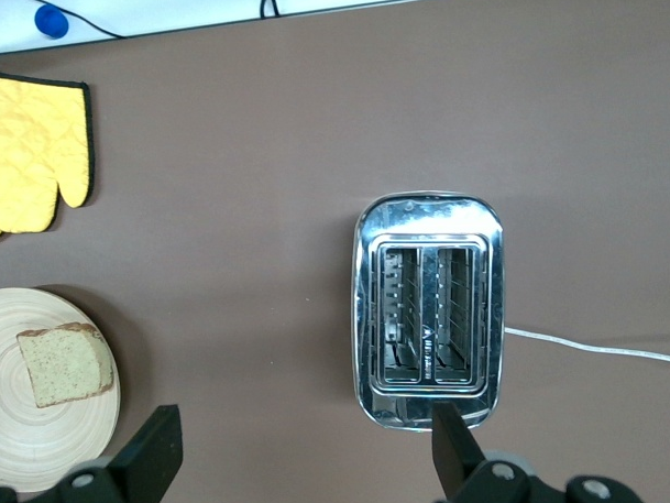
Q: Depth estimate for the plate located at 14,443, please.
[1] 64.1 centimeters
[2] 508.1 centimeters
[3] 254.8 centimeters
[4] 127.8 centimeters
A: 1
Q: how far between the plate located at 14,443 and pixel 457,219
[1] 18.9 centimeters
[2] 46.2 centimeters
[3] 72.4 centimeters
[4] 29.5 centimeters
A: 3
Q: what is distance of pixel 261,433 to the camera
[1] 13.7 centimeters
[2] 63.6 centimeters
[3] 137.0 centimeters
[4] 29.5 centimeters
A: 2
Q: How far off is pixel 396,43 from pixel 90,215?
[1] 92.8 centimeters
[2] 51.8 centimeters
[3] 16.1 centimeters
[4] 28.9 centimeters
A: 2
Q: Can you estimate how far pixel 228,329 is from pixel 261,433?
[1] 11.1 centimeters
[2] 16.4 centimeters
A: 2
